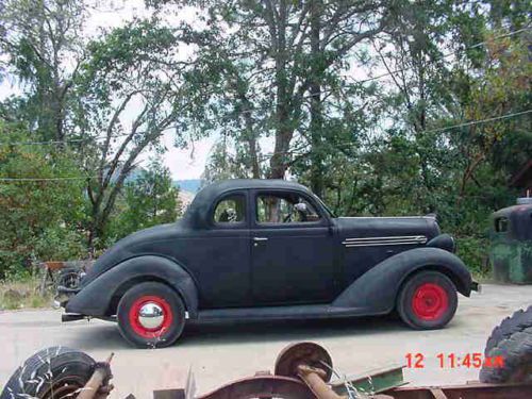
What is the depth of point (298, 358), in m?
3.492
